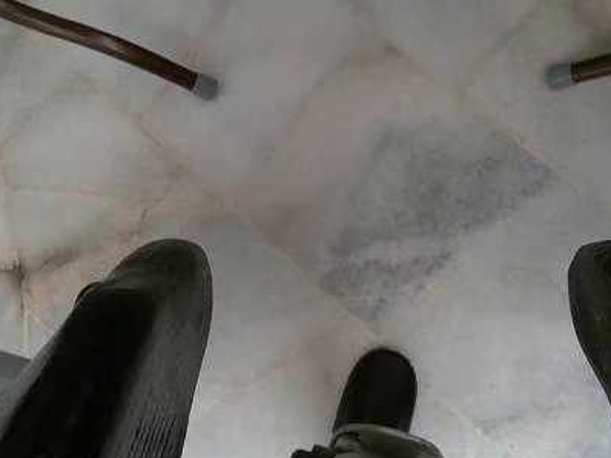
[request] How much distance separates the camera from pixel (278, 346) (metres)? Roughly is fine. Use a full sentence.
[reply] The estimated depth of pixel (278, 346) from the camera is 0.66 m.
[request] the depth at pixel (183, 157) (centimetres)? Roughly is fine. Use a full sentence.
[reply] The distance from the camera to pixel (183, 157) is 71 cm.
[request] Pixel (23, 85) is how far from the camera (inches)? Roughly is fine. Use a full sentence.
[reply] Pixel (23, 85) lies at roughly 30 in from the camera.
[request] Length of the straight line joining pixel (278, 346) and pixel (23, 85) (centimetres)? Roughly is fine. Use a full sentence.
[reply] The vector from pixel (278, 346) to pixel (23, 85) has a length of 45 cm.
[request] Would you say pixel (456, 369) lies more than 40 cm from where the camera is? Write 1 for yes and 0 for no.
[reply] 1
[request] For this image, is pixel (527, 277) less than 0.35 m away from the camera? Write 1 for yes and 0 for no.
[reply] 0
